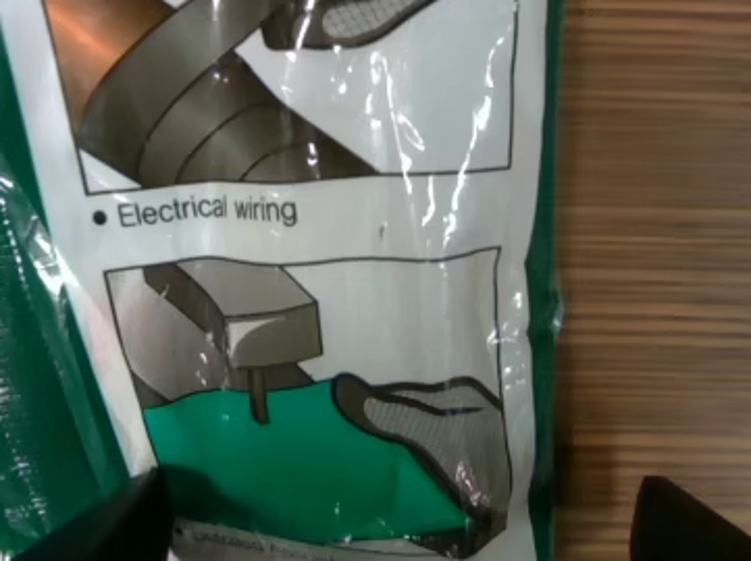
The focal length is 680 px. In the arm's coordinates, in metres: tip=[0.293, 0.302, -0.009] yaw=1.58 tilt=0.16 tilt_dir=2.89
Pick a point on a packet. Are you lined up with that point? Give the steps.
Packet: pixel (184, 96)
Going straight down, the gripper lands at: (399, 507)
Gap right in the image: about -0.024 m
Gap up in the image: about 0.056 m
Image right, in the arm's axes = (cos(yaw), sin(yaw)) = (cos(1.58), sin(1.58)) = (-0.009, 1.000)
Image up, in the arm's axes = (-sin(yaw), cos(yaw)) = (-1.000, -0.009)
Move = gap right * image right + gap up * image up = -0.024 * (-0.009, 1.000) + 0.056 * (-1.000, -0.009) = (-0.056, -0.025) m
Target = tip + move = (0.293, 0.302) + (-0.056, -0.025) = (0.237, 0.277) m
Distance to move = sqrt((-0.056)^2 + (-0.025)^2) = 0.061 m
Lined up (within 0.02 m)? 0.061 >= 0.02, so no
